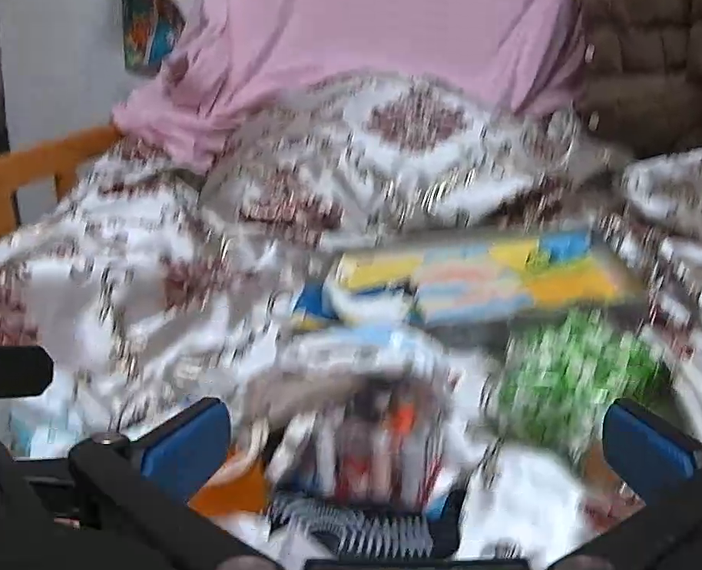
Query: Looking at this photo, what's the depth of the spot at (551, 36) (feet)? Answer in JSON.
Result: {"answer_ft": 3}
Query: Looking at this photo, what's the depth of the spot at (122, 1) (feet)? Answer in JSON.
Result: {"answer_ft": 4}
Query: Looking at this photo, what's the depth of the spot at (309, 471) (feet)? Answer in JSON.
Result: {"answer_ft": 1}
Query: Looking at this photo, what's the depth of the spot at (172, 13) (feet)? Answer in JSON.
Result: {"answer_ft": 4}
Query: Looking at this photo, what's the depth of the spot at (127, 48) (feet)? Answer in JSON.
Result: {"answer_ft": 4}
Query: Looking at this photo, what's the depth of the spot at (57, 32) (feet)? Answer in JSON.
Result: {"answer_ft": 4}
